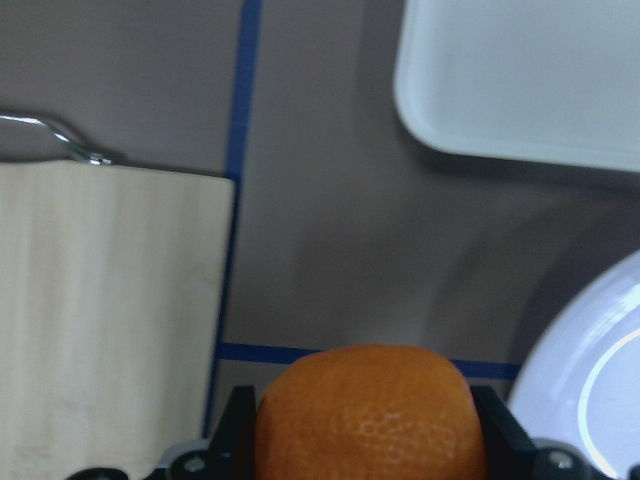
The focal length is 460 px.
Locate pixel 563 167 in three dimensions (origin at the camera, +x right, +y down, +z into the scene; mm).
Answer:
(126, -39, 243)

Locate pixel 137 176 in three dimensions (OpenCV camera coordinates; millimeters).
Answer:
(-86, -31, 216)

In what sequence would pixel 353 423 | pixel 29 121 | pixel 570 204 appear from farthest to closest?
1. pixel 570 204
2. pixel 29 121
3. pixel 353 423

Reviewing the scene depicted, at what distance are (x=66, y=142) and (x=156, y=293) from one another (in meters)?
0.084

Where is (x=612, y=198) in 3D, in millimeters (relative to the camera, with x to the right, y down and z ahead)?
(155, -23, 248)

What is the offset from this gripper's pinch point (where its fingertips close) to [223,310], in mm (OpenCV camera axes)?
(-64, -22, 80)

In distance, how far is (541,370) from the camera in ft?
0.797

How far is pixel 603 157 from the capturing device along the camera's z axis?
23.9cm

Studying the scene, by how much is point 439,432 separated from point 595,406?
0.571ft

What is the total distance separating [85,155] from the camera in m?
0.223

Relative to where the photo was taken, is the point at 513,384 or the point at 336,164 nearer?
the point at 336,164

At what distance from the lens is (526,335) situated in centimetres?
26.0

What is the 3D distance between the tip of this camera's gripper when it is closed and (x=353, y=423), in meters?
0.041

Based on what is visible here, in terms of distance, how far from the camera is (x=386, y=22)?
223 mm

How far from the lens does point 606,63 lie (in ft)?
0.760

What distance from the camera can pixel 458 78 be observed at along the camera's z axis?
0.227 m

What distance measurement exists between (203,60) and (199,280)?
0.106 m

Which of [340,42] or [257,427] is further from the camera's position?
[340,42]

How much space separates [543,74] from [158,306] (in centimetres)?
22.3

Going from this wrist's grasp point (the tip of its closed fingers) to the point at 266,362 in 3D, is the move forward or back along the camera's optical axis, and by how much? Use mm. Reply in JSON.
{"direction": "forward", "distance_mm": 88}

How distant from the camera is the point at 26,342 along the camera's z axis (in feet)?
0.742

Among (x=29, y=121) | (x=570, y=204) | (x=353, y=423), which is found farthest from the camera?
(x=570, y=204)

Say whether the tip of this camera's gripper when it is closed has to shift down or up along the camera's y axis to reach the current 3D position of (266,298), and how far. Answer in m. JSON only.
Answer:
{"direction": "up", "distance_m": 0.028}

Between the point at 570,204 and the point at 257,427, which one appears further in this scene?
the point at 570,204

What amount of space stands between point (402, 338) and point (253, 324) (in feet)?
0.268

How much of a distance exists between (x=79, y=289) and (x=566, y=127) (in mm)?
255

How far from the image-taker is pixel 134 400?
0.775 feet
